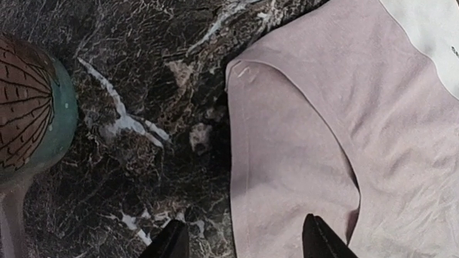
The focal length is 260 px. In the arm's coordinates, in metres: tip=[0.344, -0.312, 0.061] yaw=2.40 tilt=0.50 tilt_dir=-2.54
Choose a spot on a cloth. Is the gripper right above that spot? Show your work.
Cloth: at (362, 125)
Spot straight below the gripper: (235, 196)
Gap right in the image ≈ 0.077 m
Gap up in the image ≈ 0.036 m
Image right, in the arm's axes = (cos(yaw), sin(yaw)) = (cos(2.40), sin(2.40)) = (-0.737, 0.675)
Image up, in the arm's axes = (-sin(yaw), cos(yaw)) = (-0.675, -0.737)
Move = gap right · image right + gap up · image up = 0.077 · (-0.737, 0.675) + 0.036 · (-0.675, -0.737) = (-0.081, 0.025) m
New position = tip + move = (0.344, -0.312) + (-0.081, 0.025) = (0.263, -0.287) m
Length of the move = √((-0.081)² + 0.025²) = 0.085 m
Lined up (within 0.02 m)? 0.085 ≥ 0.02, so no
